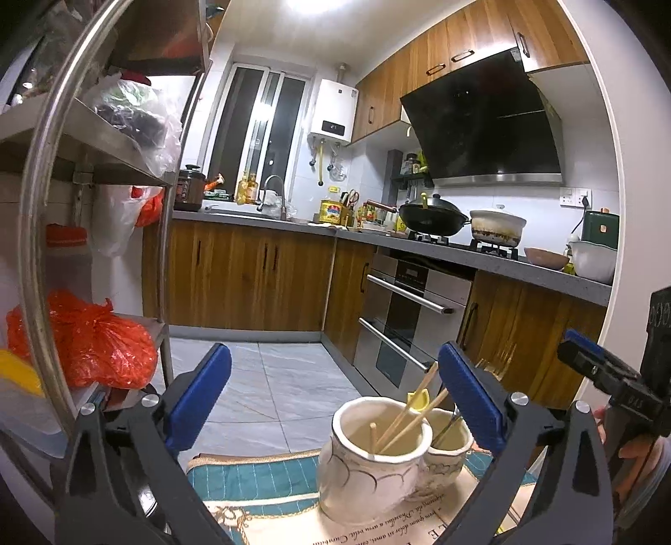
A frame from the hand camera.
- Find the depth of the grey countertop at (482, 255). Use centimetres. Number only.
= 62
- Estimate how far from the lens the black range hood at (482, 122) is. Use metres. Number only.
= 0.93
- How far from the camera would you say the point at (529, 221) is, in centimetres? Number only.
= 95
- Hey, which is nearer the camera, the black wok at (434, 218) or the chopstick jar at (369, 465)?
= chopstick jar
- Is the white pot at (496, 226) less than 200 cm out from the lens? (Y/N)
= Y.
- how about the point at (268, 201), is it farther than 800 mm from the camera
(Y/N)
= Y.
